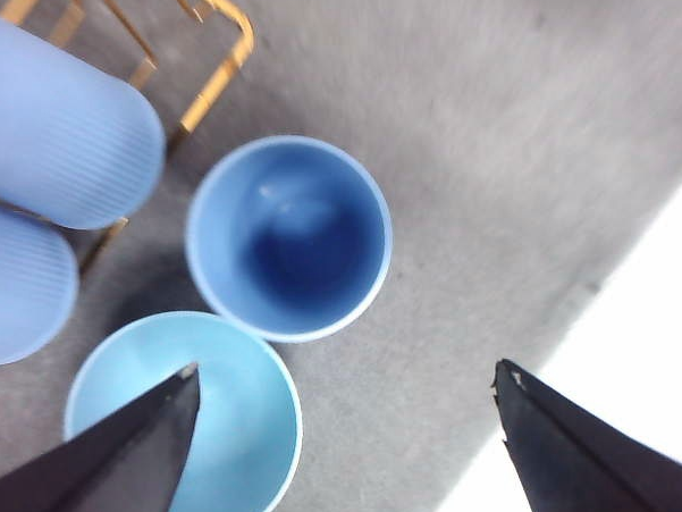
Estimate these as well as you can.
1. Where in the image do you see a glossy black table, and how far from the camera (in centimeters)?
not in the image
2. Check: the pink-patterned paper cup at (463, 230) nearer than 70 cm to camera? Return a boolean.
not in this picture
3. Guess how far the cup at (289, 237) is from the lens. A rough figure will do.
approximately 32 cm
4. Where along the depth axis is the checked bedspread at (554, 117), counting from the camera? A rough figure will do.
not found
